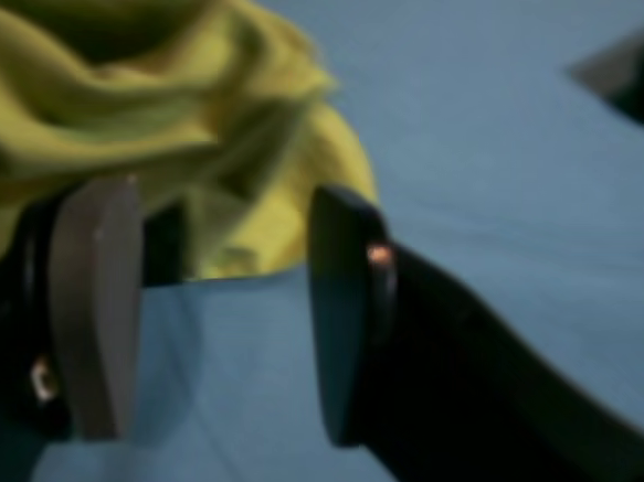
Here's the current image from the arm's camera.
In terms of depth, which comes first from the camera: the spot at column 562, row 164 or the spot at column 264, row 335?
the spot at column 264, row 335
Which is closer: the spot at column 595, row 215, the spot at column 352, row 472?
the spot at column 352, row 472
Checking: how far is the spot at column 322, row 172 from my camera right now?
27.7 cm
